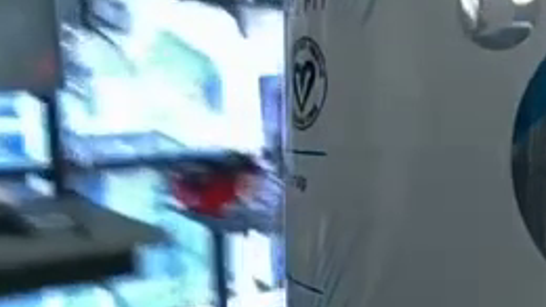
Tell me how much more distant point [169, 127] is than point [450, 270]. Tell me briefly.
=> Roughly 3.496 meters farther from the camera.
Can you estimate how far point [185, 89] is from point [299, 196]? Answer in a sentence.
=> I'd say 3.548 meters.
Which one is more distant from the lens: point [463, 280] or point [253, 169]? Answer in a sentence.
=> The farther one is point [253, 169].
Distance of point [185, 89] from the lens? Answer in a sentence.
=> The depth is 3.591 meters.
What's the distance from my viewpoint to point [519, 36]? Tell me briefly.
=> 0.064 meters or so.
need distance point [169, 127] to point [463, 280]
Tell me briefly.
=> Roughly 3.534 meters in a straight line.
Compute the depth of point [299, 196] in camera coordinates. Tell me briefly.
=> Approximately 0.080 meters.
